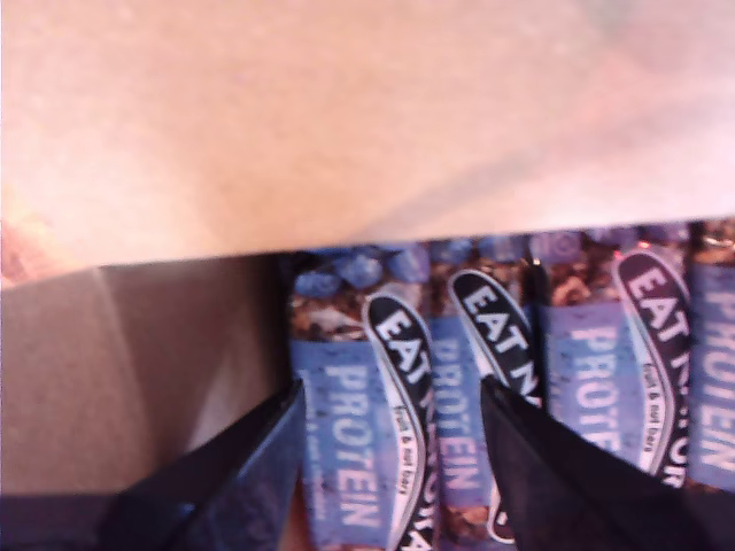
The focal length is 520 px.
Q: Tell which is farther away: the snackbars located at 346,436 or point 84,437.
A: The snackbars located at 346,436
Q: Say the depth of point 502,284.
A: Around 154 mm
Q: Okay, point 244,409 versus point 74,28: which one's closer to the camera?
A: Point 74,28
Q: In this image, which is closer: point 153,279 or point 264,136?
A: Point 264,136
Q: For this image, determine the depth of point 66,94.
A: Around 73 mm
